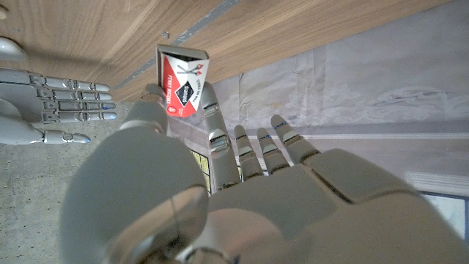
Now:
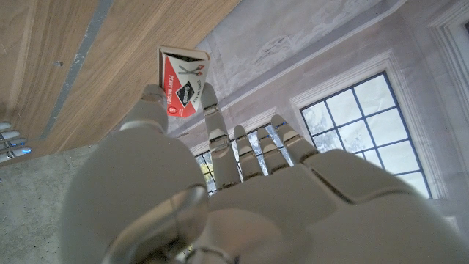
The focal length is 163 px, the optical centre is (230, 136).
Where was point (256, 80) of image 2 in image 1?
[365, 127]
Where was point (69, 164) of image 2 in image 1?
[125, 115]
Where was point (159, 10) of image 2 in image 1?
[296, 9]
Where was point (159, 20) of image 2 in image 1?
[286, 20]
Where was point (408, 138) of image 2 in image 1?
out of view
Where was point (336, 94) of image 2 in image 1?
out of view
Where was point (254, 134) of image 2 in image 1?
hidden
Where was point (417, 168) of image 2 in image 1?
out of view
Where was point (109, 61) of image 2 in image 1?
[209, 45]
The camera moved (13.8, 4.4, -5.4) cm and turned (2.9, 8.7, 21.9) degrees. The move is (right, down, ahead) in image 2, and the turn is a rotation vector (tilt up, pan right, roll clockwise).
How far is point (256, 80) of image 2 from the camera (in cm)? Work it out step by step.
Same point in image 1: (365, 127)
Lens distortion: small, but non-square pixels can throw off triangulation
Estimated depth ~ 44.0 cm
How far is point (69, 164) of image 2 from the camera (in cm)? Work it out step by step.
Same point in image 1: (125, 115)
Lens distortion: small
Corrected for the turn = (125, 115) rotated by (-2.9, -8.7, -21.9) degrees = (88, 172)
Disparity in x = 88 - 69 = 19 px
Pixels from centre = 88 - 230 = -142 px
Depth = (focal length * move right - pixels from centre * move ahead) / disparity = (163 * 13.8 - (-142) * (-5.4)) / 19 = (2249.4 - 766.8) / 19 = 1482.6 / 19 = 78.0 cm
